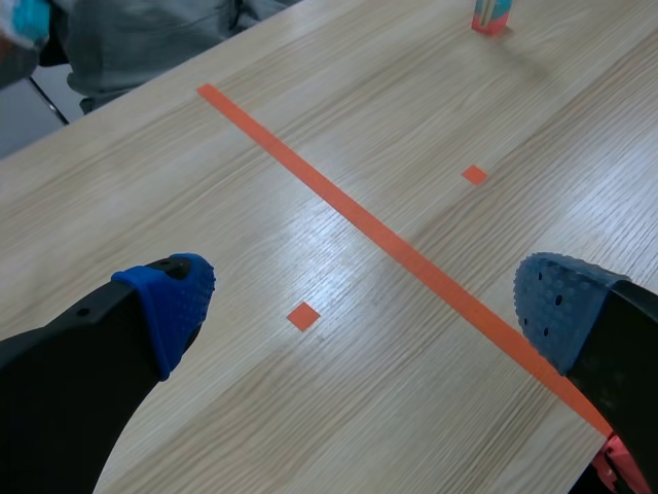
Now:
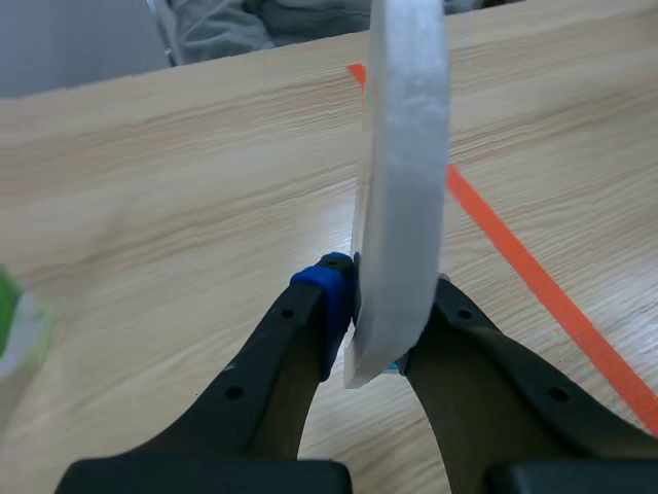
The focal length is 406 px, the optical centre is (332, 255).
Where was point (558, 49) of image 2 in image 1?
[372, 18]
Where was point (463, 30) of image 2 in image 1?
[291, 24]
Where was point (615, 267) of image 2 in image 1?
[419, 192]
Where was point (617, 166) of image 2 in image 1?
[421, 110]
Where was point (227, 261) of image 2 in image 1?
hidden
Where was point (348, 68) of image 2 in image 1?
[197, 90]
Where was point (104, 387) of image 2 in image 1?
hidden
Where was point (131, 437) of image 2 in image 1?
hidden
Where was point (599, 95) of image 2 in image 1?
[407, 51]
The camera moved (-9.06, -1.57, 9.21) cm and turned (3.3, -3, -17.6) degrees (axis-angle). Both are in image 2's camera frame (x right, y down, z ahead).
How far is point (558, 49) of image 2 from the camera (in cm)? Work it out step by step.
Same point in image 1: (372, 18)
Lens distortion: small
Corrected for the turn = (372, 18) rotated by (-3.3, 3, 17.6) degrees = (457, 71)
Parallax in x = 457 - 558 = -101 px
Pixels from centre = 457 - 332 = 125 px
Depth = (focal length × move right - pixels from centre × move ahead) / parallax = (406 × (-9.06) - 125 × 9.21) / (-101) = (-3678.36 - 1151.25) / (-101) = -4829.61 / (-101) = 47.8 cm
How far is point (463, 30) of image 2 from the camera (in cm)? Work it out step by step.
Same point in image 1: (291, 24)
Lens distortion: small
Corrected for the turn = (291, 24) rotated by (-3.3, 3, 17.6) degrees = (379, 55)
Parallax in x = 379 - 463 = -84 px
Pixels from centre = 379 - 332 = 47 px
Depth = (focal length × move right - pixels from centre × move ahead) / parallax = (406 × (-9.06) - 47 × 9.21) / (-84) = (-3678.36 - 432.87) / (-84) = -4111.23 / (-84) = 48.9 cm
